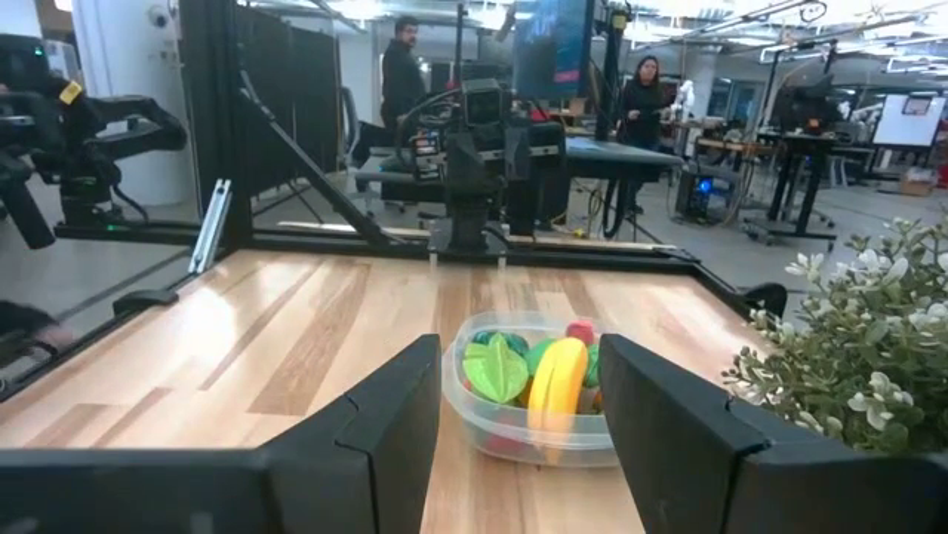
**I'd like to know the width of the banana at pixel (560, 371). Give it in cm.**
approx. 3.3cm

